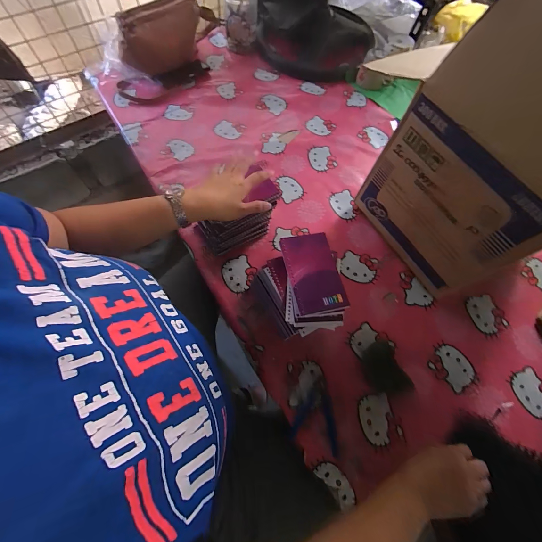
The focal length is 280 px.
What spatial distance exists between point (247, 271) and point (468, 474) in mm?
470

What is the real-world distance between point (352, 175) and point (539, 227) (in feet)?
1.40

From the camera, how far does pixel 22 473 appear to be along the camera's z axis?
5.72 inches

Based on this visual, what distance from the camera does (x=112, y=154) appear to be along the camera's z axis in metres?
1.00

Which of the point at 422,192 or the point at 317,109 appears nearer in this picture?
the point at 422,192

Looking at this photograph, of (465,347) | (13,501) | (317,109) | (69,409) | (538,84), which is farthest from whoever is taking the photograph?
(317,109)

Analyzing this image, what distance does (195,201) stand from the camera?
1.360ft

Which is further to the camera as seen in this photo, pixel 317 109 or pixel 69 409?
pixel 317 109

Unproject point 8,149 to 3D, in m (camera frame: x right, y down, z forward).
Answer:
(-0.876, -0.406, 0.865)

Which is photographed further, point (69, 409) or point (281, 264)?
point (281, 264)

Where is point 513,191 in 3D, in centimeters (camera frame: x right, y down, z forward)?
(31.8, -10.6, 37.1)

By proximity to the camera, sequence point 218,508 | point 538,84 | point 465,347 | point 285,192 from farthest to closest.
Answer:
point 285,192, point 465,347, point 218,508, point 538,84

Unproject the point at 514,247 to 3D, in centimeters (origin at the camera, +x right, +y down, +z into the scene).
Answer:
(34.0, -3.5, 40.0)

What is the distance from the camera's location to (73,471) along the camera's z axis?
0.531 ft

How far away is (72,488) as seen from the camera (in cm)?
15.6

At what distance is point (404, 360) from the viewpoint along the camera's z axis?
0.55m

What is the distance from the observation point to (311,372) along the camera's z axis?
1.732 feet

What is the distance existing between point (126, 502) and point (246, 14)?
1114 mm

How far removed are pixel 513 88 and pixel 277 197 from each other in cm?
35.8

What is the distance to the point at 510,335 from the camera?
57.3 centimetres

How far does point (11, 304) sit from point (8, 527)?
0.408ft

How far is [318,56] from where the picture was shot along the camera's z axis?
911 mm

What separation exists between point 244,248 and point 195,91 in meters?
0.56
